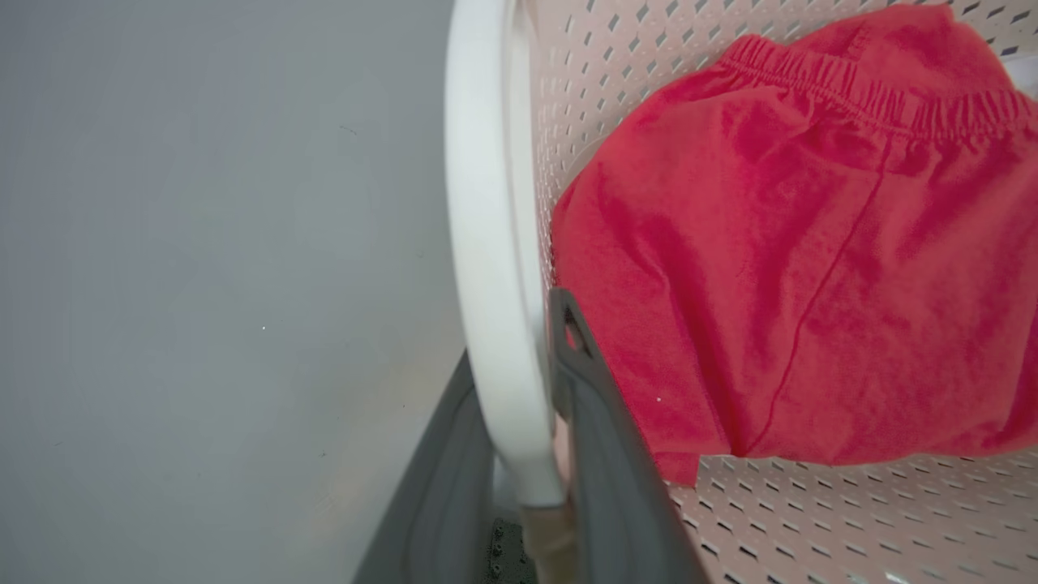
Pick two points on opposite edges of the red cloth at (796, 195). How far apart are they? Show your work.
Actual size ≈ 17.1 cm
Edges: (782, 46), (823, 462)
Size in the image = √((823 - 782)² + (462 - 46)²) = 418 px
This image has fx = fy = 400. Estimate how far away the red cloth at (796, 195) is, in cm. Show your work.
Depth = focal length · actual size / size in the image = 400 · 17.1 / 418 = 16.4 cm
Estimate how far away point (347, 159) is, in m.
0.38
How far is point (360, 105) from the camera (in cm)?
37.6
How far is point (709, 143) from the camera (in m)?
0.16
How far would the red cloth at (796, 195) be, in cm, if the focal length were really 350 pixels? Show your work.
Depth = focal length · actual size / size in the image = 350 · 17.1 / 418 = 14.3 cm
